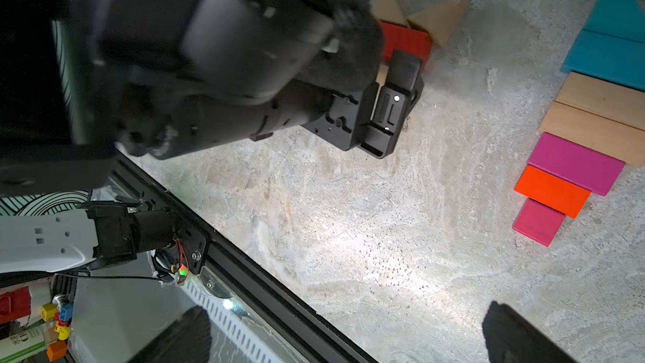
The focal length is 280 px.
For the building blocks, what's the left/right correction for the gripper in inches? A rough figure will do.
right: 8
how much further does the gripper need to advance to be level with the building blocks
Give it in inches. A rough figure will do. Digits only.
7
